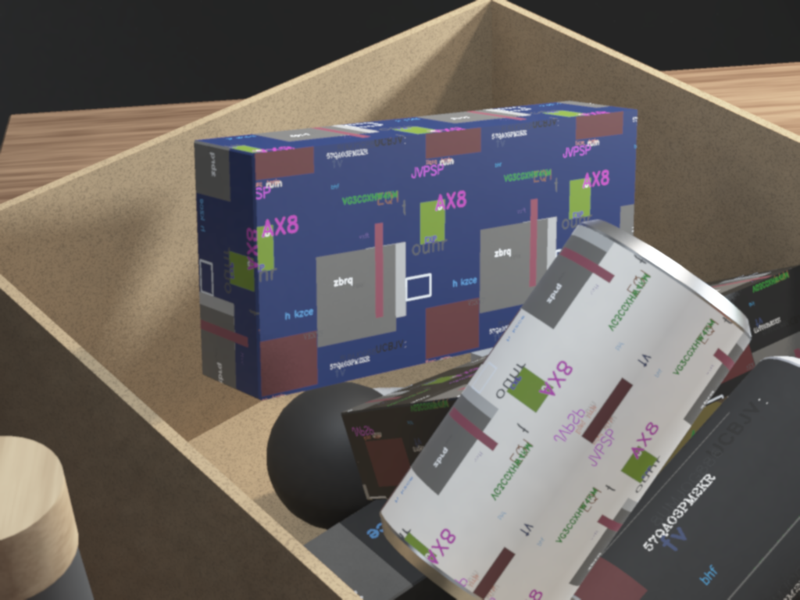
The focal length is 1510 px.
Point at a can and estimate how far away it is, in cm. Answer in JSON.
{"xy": [565, 422], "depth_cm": 45.6}
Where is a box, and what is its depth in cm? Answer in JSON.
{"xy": [392, 236], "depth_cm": 53.9}
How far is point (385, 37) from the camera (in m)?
2.93
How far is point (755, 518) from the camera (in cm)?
50.7
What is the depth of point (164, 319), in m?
0.70
